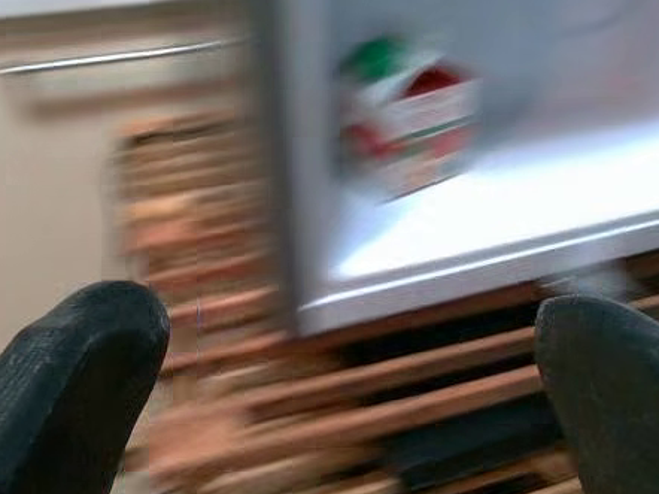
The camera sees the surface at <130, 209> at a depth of 50.5 cm.
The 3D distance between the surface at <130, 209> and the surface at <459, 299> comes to 28.5 cm.
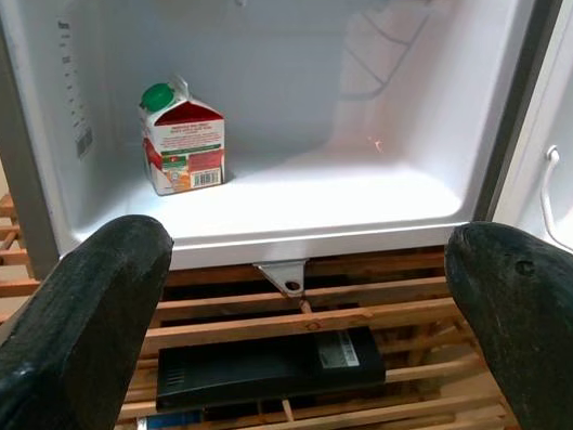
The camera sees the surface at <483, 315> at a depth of 8.9 cm.
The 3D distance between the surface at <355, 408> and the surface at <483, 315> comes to 45.4 cm.
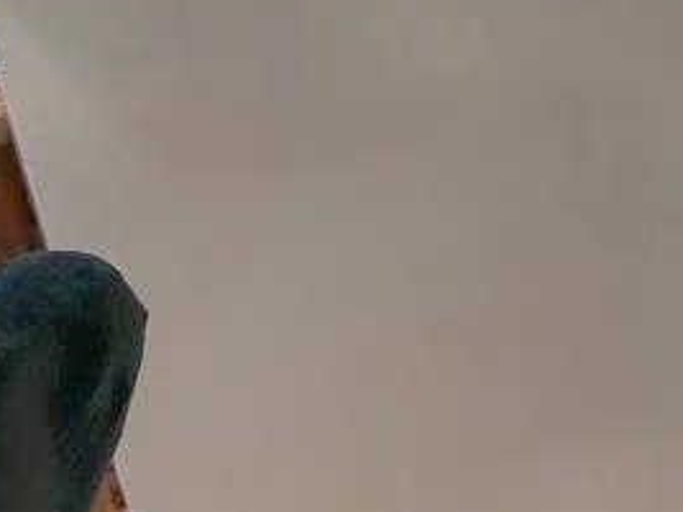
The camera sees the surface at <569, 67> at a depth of 52.4 cm.
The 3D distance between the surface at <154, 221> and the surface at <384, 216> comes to 11.9 cm.
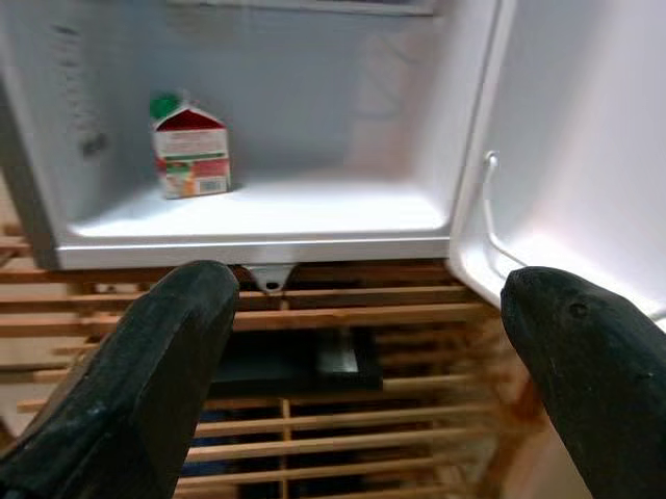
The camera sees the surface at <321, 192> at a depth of 46.9 cm.
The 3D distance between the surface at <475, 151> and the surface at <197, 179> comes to 27.8 cm.
